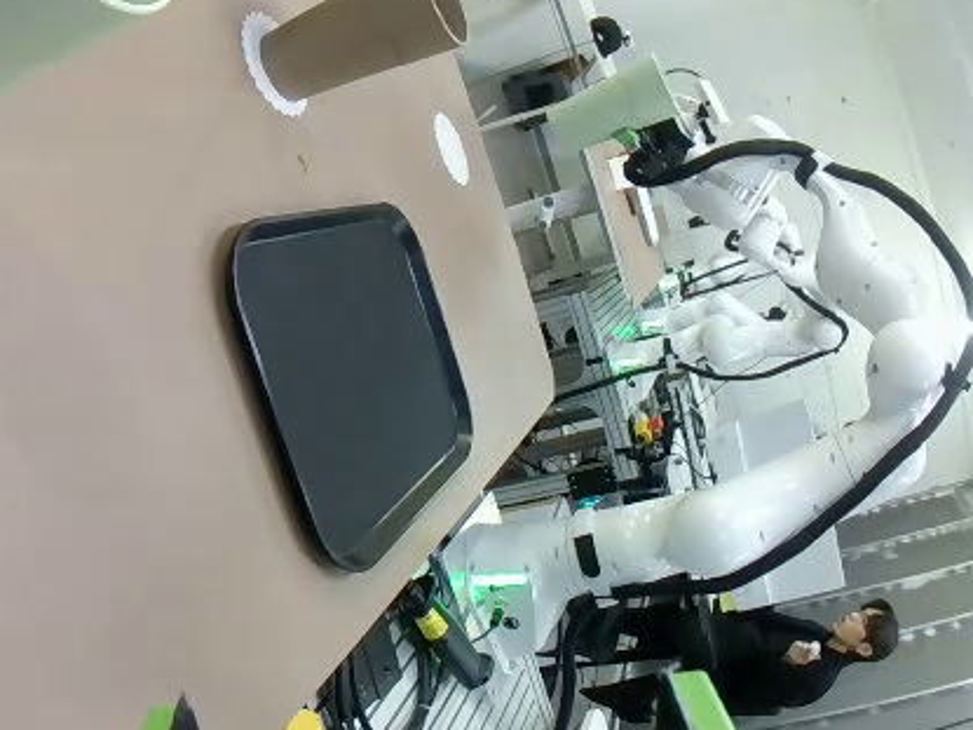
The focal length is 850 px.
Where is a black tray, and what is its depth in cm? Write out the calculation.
Position in the image: (341, 325)
Opposite edges: (306, 215), (405, 529)
Size in pixels = sqrt((405 - 306)^2 + (529 - 215)^2) = 329 px
Actual size ≈ 26.3 cm
Depth = focal length * actual size / size in pixels = 850 * 26.3 / 329 = 67.9 cm
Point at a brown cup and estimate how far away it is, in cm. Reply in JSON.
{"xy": [392, 19], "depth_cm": 59.9}
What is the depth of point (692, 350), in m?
2.52
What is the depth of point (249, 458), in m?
0.53
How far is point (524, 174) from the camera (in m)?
3.95
